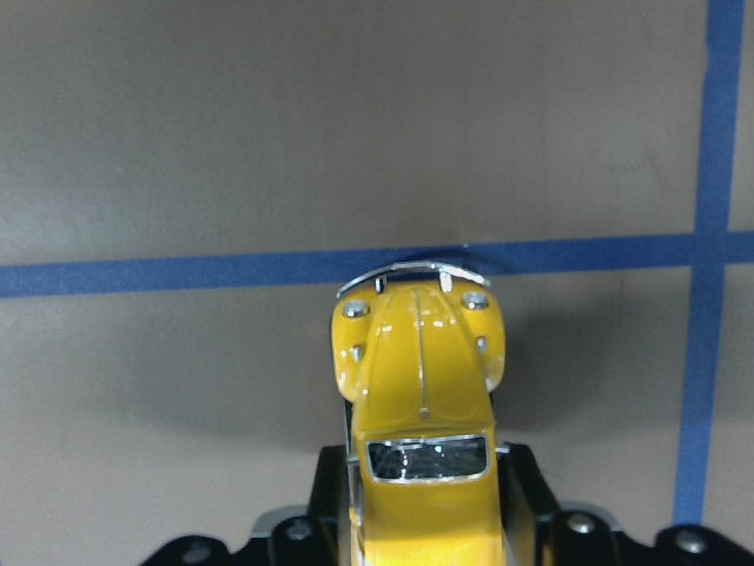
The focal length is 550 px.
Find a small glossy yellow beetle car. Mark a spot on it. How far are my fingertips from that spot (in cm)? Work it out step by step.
Where the fingertips would meet: at (422, 481), depth ≈ 16.0 cm
Small glossy yellow beetle car: at (417, 339), depth ≈ 13.6 cm
Ahead = object depth - fingertip depth = 13.6 - 16.0 = -2.4 cm
Right of the fingertips ≈ -0.3 cm
Down from the fingertips ≈ -4.4 cm
Distance = √(ahead² + right² + down²) = √((-2.4)² + (-0.3)² + (-4.4)²) = 5.0 cm
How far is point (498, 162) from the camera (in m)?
0.16
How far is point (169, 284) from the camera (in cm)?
16.7
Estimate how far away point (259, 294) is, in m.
0.17
